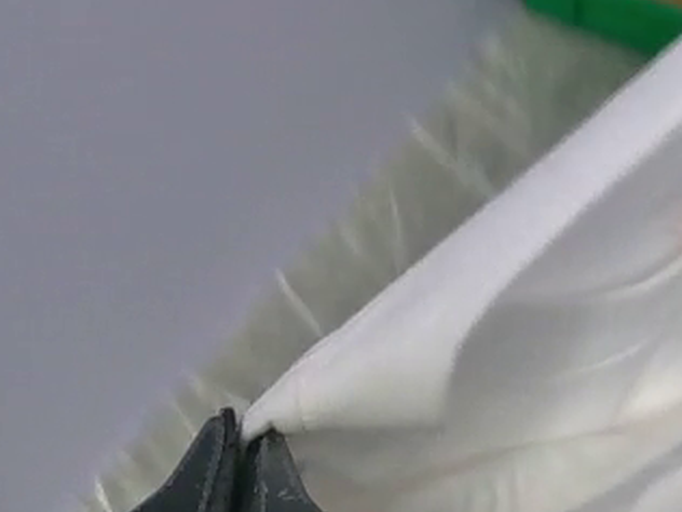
how far away is pixel 359,31 from the camera in this shot
Answer in a sentence.
Answer: The depth of pixel 359,31 is 53 cm.
How do pixel 186,186 and pixel 413,396 compare, which is closer to the camera? Answer in a sentence.
Answer: Of pixel 186,186 and pixel 413,396, the lower depth value goes to pixel 413,396.
closer one? pixel 210,59 / pixel 516,55
Answer in a sentence.
Answer: Of pixel 210,59 and pixel 516,55, the camera is closer to pixel 210,59.
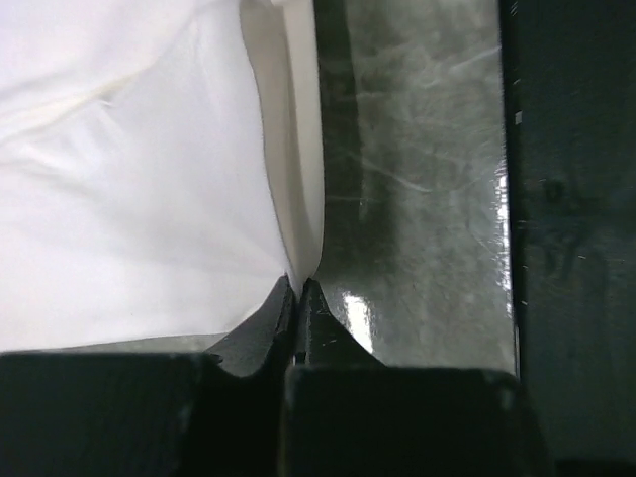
how far away is pixel 621,329 from the camera in this shot
Answer in a sentence.
Answer: The depth of pixel 621,329 is 15 cm.
How do pixel 544,281 and pixel 33,303 compare, which is closer to the camera? Answer in a sentence.
Answer: Of pixel 544,281 and pixel 33,303, the lower depth value goes to pixel 544,281.
closer one? pixel 612,107 / pixel 242,288
Answer in a sentence.
Answer: Of pixel 612,107 and pixel 242,288, the camera is closer to pixel 612,107.
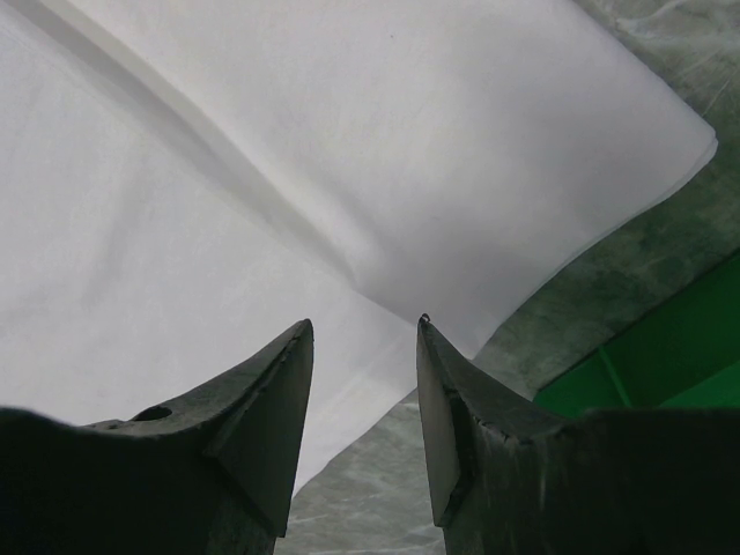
how far away is pixel 182,281 from the camera in this shot
Answer in a sentence.
Answer: The depth of pixel 182,281 is 20 cm.
How do pixel 508,474 and pixel 192,256 compare, which is closer to the camera? Answer in a sentence.
Answer: Of pixel 508,474 and pixel 192,256, the lower depth value goes to pixel 508,474.
closer one? pixel 429,234 / pixel 86,390
Answer in a sentence.
Answer: Of pixel 429,234 and pixel 86,390, the camera is closer to pixel 429,234.
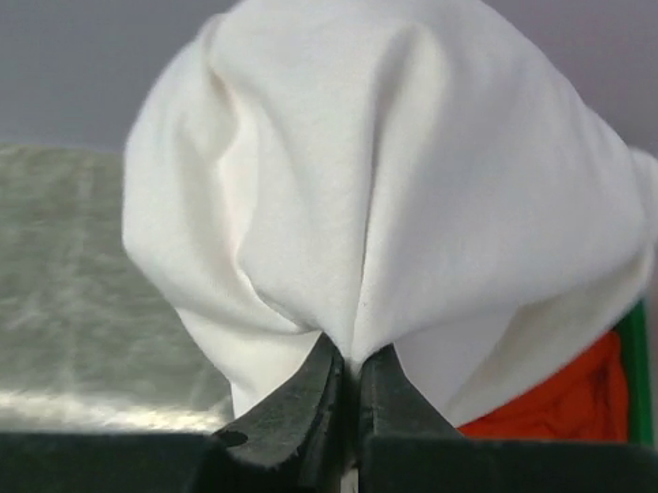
how far away is pixel 278,135 from the camera in this shot
Answer in a sentence.
Answer: The depth of pixel 278,135 is 15 cm.
How do pixel 523,459 and pixel 10,138 compare, which is closer to the camera? Answer in a sentence.
Answer: Of pixel 523,459 and pixel 10,138, the lower depth value goes to pixel 523,459.
closer one? pixel 323,420 / pixel 195,406
Answer in a sentence.
Answer: Of pixel 323,420 and pixel 195,406, the camera is closer to pixel 323,420.
